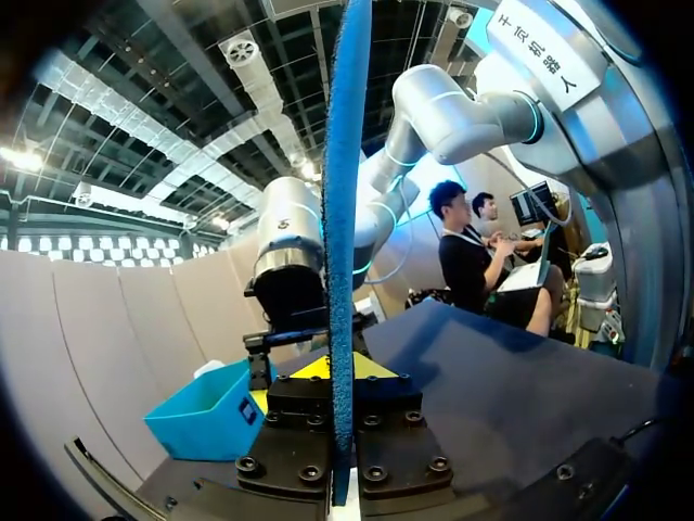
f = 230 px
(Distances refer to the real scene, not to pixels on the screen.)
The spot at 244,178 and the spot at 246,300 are 539.4 cm apart.
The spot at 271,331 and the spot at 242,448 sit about 33.7 cm from each other.
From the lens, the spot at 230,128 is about 433.1 cm away.
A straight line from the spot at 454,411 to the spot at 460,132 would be 43.6 cm long.
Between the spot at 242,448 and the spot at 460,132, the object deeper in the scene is the spot at 242,448.
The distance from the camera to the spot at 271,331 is 24.1 cm.
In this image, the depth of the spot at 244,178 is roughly 641.9 cm.
